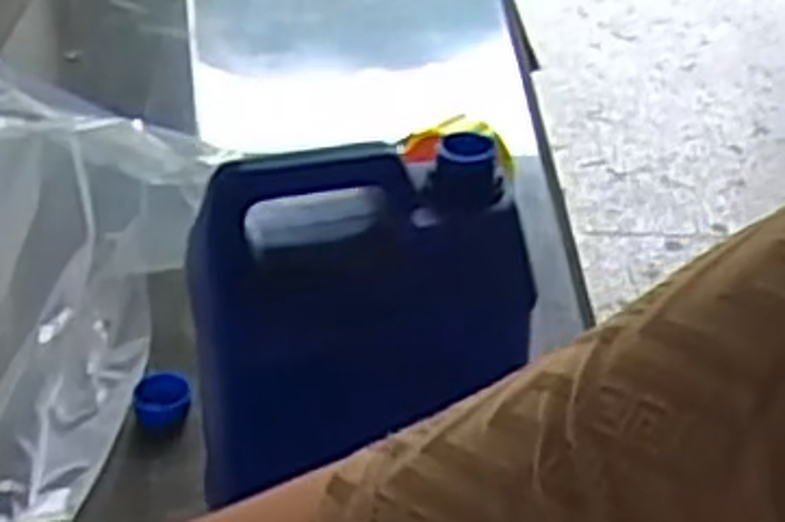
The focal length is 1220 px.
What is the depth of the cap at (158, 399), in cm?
85.4
